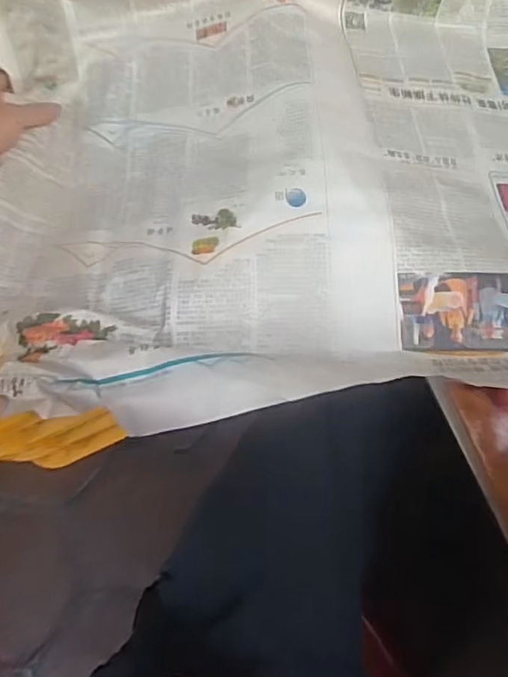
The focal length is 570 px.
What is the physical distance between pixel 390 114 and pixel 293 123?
115 millimetres

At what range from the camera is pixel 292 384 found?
38.3 centimetres

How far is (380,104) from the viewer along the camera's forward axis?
0.52 m

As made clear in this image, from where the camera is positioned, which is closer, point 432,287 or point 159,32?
point 432,287

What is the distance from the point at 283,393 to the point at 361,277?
0.14m

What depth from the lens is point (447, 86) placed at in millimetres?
554

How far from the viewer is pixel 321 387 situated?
0.38m

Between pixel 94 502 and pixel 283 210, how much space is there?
2.885 feet

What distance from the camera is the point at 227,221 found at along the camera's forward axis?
0.46 meters

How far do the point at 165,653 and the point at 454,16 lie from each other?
0.69 m

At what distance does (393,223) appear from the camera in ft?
1.54

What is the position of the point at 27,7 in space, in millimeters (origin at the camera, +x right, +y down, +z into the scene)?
(-228, -332, 526)

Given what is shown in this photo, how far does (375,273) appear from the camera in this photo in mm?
465

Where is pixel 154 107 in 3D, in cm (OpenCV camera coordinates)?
(-9.8, -23.0, 53.2)

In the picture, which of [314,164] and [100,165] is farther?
[100,165]

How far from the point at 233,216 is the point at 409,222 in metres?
0.15

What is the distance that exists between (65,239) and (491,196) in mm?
401

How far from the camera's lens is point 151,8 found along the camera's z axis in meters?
0.55

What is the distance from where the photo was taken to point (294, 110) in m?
0.48

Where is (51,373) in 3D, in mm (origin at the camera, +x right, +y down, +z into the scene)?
(-141, 17, 437)
